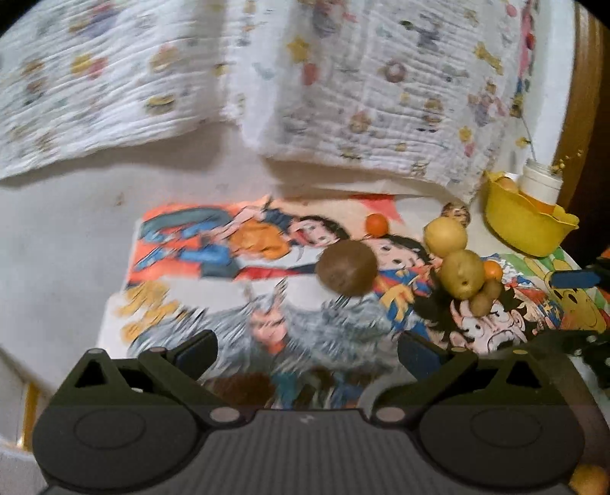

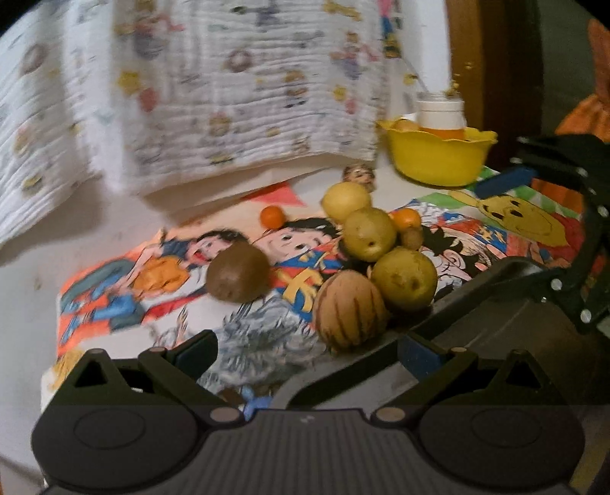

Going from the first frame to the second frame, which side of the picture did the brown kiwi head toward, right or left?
Left.
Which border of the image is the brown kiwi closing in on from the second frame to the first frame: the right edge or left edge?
Right edge.
